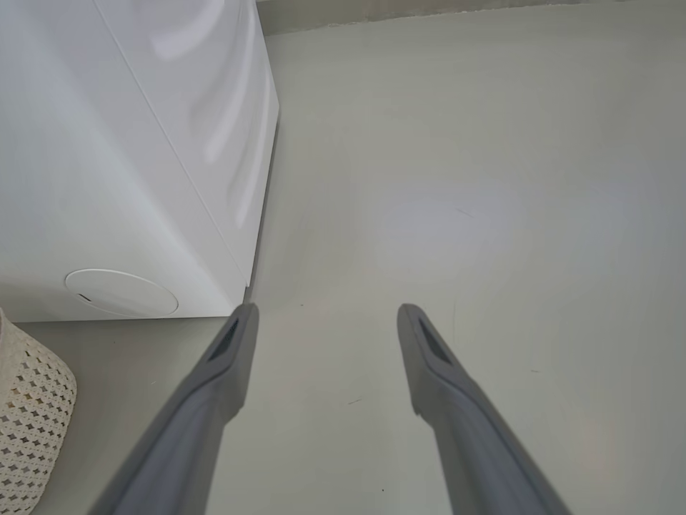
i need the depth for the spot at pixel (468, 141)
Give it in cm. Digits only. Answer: 53.5
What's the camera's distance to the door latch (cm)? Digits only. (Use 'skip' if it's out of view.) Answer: skip
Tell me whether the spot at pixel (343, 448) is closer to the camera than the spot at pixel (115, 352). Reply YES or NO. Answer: YES
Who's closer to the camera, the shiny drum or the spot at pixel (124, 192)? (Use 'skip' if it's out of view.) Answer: skip
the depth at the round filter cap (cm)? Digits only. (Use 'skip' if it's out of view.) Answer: 33.2
